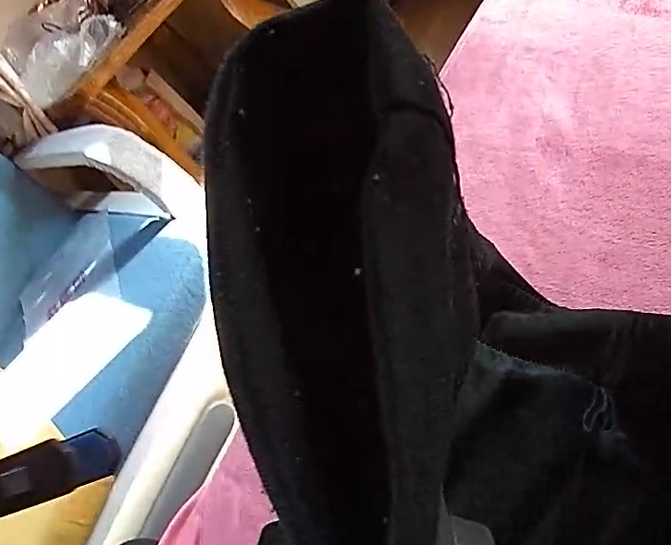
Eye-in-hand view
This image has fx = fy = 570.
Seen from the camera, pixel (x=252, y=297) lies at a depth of 8.2 centimeters.
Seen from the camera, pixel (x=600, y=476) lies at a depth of 22.0 centimeters.
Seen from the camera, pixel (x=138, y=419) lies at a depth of 73.8 centimeters.
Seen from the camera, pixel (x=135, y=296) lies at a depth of 86.5 centimeters.
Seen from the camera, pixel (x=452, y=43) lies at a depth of 143.0 centimeters.
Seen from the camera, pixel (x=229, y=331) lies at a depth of 8.3 centimeters.
